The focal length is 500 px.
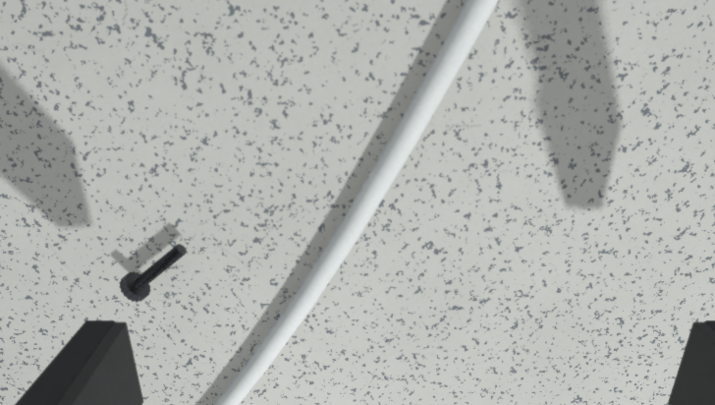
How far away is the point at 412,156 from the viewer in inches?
4.40

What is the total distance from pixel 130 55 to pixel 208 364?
0.267 feet

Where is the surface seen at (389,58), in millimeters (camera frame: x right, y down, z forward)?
(6, -29, 102)

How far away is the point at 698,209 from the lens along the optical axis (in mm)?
120

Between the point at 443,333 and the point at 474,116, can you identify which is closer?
the point at 474,116

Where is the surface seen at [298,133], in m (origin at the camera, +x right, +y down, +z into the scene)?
(-0.013, -0.015, 0.109)

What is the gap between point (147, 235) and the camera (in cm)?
11.8

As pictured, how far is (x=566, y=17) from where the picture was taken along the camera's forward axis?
0.10 m

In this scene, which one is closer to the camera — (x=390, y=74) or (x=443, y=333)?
(x=390, y=74)

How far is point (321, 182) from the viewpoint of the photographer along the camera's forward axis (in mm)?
114

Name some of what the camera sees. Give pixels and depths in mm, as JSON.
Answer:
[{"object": "bolt", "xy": [140, 283], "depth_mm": 118}]

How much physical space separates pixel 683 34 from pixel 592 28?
0.062 feet

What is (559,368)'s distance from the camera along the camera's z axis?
0.14 meters

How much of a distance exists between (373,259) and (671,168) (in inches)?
2.79

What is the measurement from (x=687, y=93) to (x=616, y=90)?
1.6cm

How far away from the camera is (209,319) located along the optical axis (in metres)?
0.13

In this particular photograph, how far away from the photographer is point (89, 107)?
0.343ft
